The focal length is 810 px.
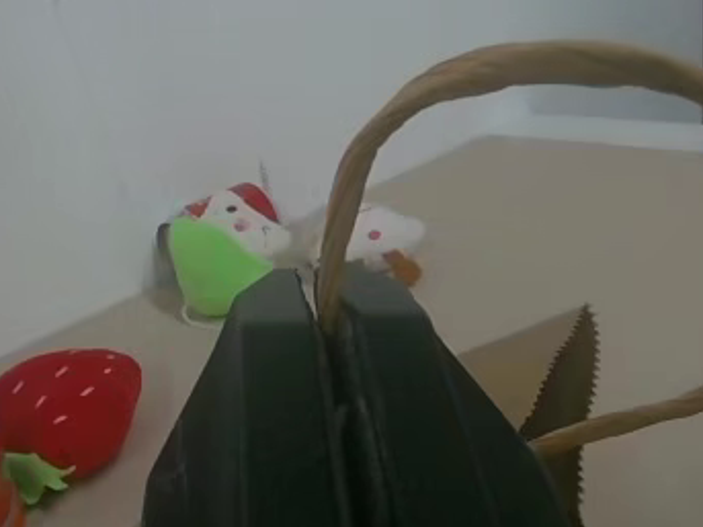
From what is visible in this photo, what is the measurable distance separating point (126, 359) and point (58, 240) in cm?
16.9

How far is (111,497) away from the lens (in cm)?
40.2

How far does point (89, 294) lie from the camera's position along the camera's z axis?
60.3 centimetres

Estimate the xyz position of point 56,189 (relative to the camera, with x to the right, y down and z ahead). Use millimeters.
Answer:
(-218, -55, 573)

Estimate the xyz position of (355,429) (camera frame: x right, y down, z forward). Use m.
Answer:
(0.000, 0.014, 0.067)

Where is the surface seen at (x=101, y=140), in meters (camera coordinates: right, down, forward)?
(-0.190, -0.094, 0.593)

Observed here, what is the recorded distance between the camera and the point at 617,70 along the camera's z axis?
80 millimetres

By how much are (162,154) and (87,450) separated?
11.68 inches

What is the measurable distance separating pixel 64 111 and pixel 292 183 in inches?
8.94

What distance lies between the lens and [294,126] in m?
0.724

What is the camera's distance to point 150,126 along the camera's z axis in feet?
2.039

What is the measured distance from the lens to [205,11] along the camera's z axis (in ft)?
2.113

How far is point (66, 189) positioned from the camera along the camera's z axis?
1.900ft

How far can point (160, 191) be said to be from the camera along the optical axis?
636mm

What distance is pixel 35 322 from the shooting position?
576 mm
